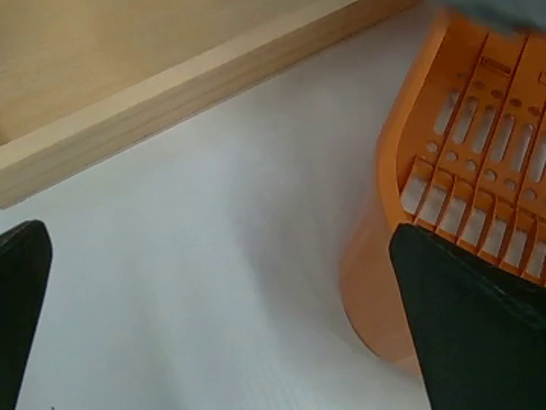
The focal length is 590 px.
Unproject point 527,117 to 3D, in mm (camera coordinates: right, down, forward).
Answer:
(200, -69, 476)

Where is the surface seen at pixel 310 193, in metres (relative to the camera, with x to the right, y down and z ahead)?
(0.026, -0.009, 0.434)

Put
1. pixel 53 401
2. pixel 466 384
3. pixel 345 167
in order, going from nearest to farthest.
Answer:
pixel 466 384 → pixel 53 401 → pixel 345 167

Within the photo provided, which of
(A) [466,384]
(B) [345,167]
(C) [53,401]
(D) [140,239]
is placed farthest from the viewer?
(B) [345,167]

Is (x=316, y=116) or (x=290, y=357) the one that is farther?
(x=316, y=116)

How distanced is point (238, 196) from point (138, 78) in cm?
12.0

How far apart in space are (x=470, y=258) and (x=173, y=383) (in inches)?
10.94

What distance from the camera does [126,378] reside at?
1.175ft

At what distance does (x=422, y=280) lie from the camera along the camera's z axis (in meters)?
0.137

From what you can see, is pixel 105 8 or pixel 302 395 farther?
pixel 105 8

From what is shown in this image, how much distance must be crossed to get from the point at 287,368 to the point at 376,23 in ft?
0.999

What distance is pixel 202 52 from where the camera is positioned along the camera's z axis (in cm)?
46.0

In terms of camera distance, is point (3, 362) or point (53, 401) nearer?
point (3, 362)

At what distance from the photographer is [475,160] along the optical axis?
0.450m

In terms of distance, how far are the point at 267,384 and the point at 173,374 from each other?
58 millimetres

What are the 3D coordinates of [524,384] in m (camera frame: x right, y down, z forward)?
(0.037, 0.027, 0.092)

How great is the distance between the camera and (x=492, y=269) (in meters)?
0.116

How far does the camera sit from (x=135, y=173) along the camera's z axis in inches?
16.43

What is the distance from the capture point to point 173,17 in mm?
471

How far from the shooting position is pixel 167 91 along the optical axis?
0.399 metres

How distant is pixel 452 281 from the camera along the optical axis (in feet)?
0.387

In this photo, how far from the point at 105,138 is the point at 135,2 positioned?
0.142 metres

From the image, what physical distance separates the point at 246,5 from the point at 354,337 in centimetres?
28.2
